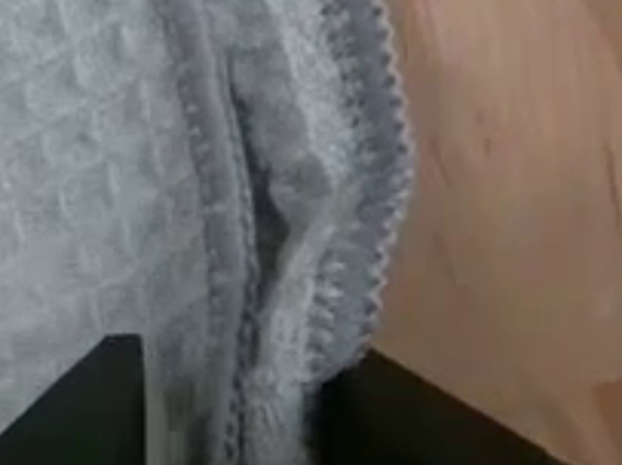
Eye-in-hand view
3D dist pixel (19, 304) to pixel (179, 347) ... 0.022 metres
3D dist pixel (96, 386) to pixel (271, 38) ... 0.042 metres
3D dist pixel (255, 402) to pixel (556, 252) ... 0.035 metres
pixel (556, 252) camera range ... 0.109 metres
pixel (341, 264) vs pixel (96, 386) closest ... Pixel (96, 386)
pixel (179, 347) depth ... 0.115 metres
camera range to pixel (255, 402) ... 0.106 metres
